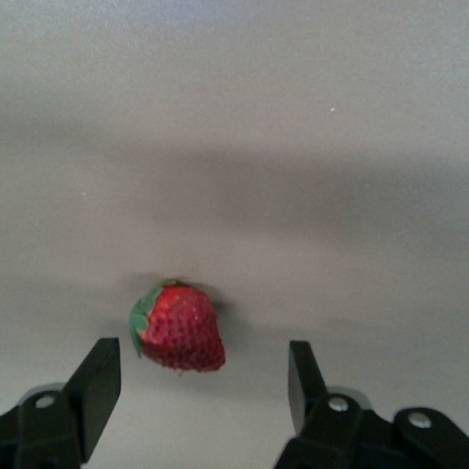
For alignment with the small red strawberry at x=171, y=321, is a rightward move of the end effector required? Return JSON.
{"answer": false}
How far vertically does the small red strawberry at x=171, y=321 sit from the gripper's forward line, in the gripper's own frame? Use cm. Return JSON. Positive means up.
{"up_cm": 1.7}
